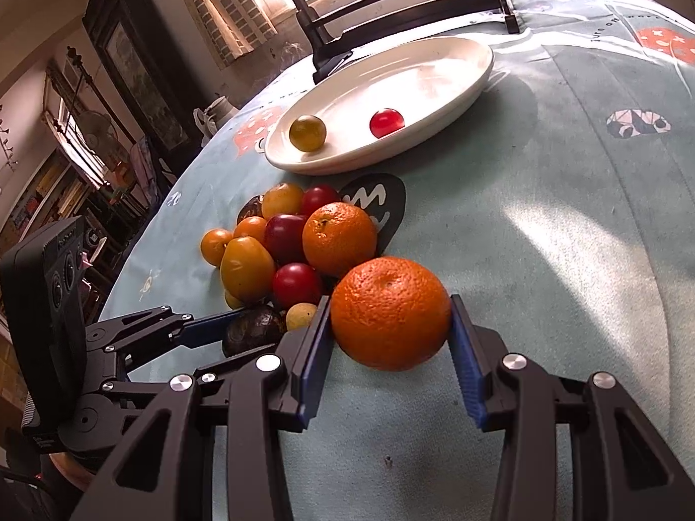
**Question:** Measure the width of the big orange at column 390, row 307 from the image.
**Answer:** My estimate is 4.2 centimetres.

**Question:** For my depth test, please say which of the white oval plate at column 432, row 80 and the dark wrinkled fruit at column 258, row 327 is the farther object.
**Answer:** The white oval plate is farther.

